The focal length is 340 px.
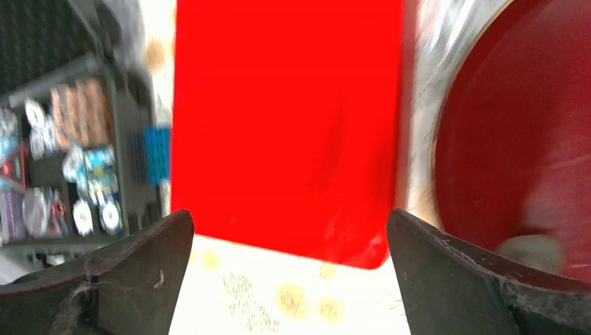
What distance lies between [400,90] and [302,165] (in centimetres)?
8.3

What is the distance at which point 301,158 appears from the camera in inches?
9.77

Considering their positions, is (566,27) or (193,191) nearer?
(566,27)

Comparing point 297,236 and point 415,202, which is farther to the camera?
point 415,202

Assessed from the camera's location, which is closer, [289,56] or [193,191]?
[289,56]

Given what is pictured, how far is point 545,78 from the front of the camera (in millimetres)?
232

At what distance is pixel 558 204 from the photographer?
22.9 cm

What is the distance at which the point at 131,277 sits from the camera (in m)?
0.092

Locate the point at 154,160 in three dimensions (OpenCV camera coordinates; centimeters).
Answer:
(-16.2, -0.8, 38.8)

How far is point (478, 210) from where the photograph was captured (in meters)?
0.251

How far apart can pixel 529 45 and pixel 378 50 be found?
0.109 meters

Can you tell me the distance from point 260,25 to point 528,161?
0.711 ft

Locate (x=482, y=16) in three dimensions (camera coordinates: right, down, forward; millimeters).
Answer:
(138, -111, 253)

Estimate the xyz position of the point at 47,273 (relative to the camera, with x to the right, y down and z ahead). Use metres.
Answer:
(-0.060, 0.026, 0.080)

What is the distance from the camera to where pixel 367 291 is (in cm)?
29.5

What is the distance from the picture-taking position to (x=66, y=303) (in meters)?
0.066

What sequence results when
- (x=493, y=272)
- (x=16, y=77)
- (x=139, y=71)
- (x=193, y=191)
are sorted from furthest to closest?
(x=16, y=77) → (x=139, y=71) → (x=193, y=191) → (x=493, y=272)

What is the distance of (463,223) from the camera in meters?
0.255

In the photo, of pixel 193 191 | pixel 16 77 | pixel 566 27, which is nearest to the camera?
pixel 566 27

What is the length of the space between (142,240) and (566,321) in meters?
0.102

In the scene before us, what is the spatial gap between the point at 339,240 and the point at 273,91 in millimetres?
119

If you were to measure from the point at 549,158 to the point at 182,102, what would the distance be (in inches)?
11.32

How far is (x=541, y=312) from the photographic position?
57 mm
